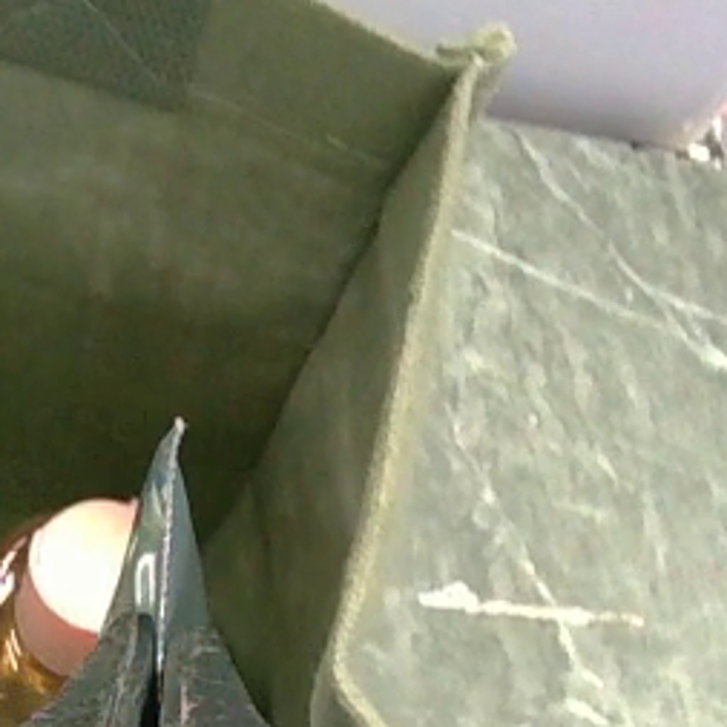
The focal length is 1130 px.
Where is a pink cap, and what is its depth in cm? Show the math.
Location: (79, 550)
Opposite edges: (45, 665), (91, 502)
Size in the image = √((91 − 45)² + (665 − 502)²) = 169 px
True size ≈ 3.4 cm
Distance = focal length × true size / size in the image = 1130 × 3.4 / 169 = 22.7 cm
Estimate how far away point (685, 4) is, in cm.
58.6
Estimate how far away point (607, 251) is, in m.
0.587
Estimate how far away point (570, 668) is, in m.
0.476
